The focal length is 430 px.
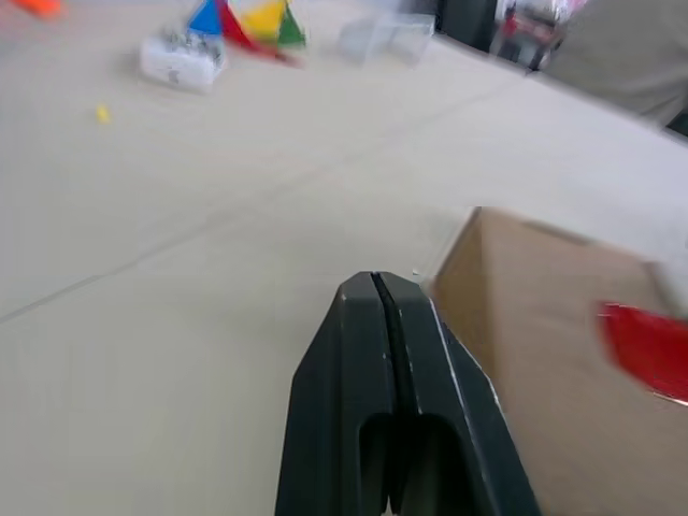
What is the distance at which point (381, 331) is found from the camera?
68mm

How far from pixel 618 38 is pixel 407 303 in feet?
3.511

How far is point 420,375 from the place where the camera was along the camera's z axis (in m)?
0.061

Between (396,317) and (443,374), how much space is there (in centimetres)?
1.3

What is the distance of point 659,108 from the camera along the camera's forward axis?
85.5cm

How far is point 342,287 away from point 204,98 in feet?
1.091

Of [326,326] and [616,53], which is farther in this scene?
[616,53]

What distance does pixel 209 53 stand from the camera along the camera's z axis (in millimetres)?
388

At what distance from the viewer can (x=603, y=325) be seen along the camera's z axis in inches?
6.67

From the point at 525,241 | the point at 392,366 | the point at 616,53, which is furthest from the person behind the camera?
the point at 616,53

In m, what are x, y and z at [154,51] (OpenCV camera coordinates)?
(-0.169, -0.186, 0.374)

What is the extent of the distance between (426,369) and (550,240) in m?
0.177

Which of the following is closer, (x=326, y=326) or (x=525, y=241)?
(x=326, y=326)

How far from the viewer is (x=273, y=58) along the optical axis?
445 mm

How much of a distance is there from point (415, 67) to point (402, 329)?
0.538m

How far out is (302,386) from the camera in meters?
0.064

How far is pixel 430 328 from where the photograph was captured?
6.9cm

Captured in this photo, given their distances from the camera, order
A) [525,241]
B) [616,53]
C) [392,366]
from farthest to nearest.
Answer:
[616,53] > [525,241] > [392,366]

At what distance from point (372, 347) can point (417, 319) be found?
1.0 cm

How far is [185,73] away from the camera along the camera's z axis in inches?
14.75

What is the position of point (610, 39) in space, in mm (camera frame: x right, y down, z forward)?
(554, -459, 870)

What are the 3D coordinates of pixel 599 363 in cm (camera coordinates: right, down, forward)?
(9.2, 3.8, 15.1)
